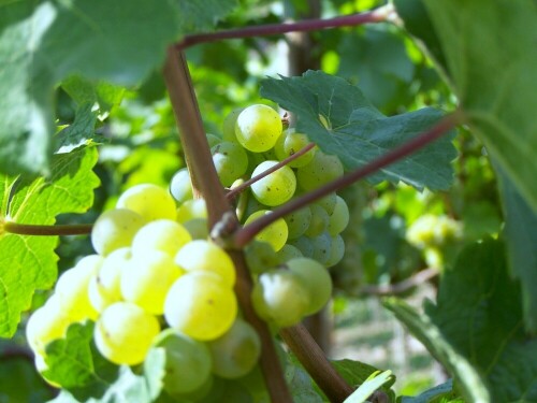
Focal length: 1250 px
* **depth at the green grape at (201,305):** 24 cm
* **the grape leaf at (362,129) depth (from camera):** 35 cm
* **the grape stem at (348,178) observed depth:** 25 cm
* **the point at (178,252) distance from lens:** 26 cm
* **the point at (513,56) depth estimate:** 25 cm
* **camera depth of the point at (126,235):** 27 cm
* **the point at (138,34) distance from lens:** 25 cm
